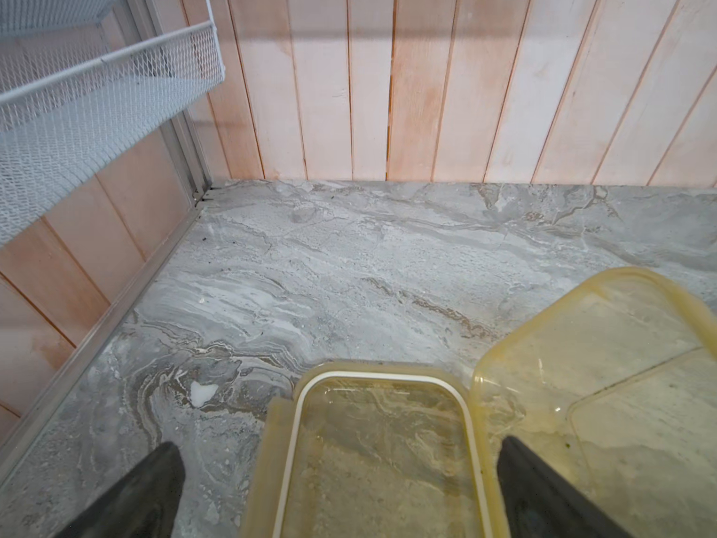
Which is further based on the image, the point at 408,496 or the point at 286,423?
the point at 286,423

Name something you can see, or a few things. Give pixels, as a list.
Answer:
- yellow lid (650, 399)

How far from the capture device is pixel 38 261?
255 mm

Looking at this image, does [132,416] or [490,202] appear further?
[490,202]

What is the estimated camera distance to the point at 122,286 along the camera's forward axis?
0.319 metres

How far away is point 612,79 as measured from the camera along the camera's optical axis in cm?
37.7

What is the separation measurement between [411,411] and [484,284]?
0.136 metres

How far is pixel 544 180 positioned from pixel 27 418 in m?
0.585

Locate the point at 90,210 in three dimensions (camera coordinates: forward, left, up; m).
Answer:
(0.297, 0.264, 0.054)

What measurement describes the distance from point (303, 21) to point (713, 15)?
417mm

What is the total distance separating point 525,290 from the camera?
11.47 inches

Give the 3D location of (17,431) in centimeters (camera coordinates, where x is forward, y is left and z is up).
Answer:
(21.0, 24.4, -10.8)

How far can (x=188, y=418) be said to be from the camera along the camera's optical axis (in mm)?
214

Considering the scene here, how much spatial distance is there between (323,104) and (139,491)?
1.354 ft

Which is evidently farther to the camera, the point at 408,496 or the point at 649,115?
the point at 649,115

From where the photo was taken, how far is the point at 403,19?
1.143 ft

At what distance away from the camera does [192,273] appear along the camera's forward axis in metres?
0.315

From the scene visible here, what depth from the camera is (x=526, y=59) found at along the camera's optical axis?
36.9 centimetres
